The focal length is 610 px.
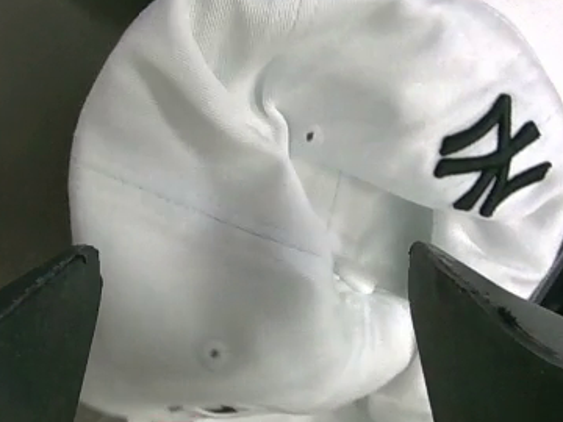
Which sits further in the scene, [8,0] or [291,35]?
[8,0]

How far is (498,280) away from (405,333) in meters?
0.036

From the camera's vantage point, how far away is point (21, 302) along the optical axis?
0.103 meters

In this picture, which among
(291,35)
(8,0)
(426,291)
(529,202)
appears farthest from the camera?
(8,0)

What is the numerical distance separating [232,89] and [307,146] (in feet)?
0.102

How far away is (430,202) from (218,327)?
0.077 meters

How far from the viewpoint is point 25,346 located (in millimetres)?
102

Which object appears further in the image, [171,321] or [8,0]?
[8,0]

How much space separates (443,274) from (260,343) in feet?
0.230

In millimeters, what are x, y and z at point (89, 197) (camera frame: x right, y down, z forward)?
(-56, -4, 175)

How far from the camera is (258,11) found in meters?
0.164

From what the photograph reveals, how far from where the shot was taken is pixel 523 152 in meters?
0.193

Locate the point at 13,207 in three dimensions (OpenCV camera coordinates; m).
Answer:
(-0.190, -0.003, 0.423)

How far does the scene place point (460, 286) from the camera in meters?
0.114

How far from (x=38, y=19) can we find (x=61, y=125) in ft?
0.273

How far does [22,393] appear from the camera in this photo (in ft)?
0.332

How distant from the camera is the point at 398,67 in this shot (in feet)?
0.576

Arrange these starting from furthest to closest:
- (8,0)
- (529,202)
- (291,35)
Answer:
(8,0)
(529,202)
(291,35)

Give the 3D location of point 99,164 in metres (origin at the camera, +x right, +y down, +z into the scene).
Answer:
(-0.053, -0.013, 0.174)

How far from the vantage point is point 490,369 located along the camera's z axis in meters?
0.100

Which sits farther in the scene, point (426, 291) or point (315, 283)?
point (315, 283)

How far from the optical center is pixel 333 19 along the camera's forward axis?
0.169 m

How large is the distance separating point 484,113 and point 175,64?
9.3cm
